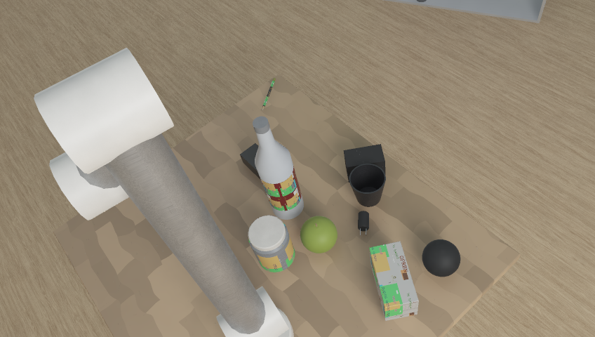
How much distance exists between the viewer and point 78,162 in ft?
1.52

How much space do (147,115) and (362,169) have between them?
69.2 cm

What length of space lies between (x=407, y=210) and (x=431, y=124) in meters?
1.15

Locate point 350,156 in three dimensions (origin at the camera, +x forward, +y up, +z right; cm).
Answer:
(112.2, 2.7, 12.3)

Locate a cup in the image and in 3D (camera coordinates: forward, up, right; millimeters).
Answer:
(368, 182), at (1129, -34, 165)

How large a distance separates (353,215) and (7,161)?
2.08 metres

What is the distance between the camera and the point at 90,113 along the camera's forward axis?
452 millimetres

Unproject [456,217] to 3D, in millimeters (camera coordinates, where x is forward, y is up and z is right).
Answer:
(1060, -107, 349)

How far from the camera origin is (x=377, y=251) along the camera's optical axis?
3.154 feet

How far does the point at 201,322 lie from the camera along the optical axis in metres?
1.01

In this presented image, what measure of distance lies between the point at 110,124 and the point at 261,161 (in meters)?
0.52

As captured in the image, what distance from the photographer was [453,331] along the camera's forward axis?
1.62 m

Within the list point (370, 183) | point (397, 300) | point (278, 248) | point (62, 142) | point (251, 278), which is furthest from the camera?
point (370, 183)

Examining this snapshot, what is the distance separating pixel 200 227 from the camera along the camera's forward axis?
623 mm

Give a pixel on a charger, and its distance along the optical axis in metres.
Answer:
(363,221), 1.061 metres

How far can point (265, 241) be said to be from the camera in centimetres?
96.9

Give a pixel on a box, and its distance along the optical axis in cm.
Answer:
(393, 281), 92.1 cm

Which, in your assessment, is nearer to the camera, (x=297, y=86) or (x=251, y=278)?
(x=251, y=278)

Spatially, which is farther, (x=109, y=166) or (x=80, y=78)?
(x=109, y=166)

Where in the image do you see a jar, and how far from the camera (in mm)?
[271,243], 964 mm

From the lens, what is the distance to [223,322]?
0.85 metres
